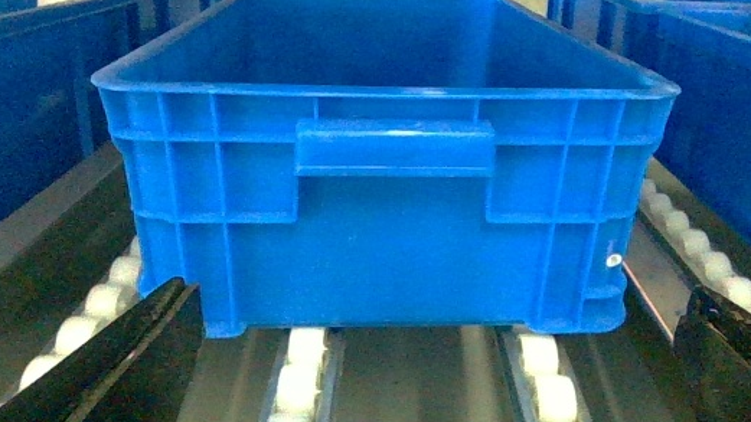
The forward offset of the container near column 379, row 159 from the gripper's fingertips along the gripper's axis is 18 cm.
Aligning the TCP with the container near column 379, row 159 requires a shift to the left.
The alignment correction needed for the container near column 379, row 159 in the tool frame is 1 cm to the left and 8 cm down.
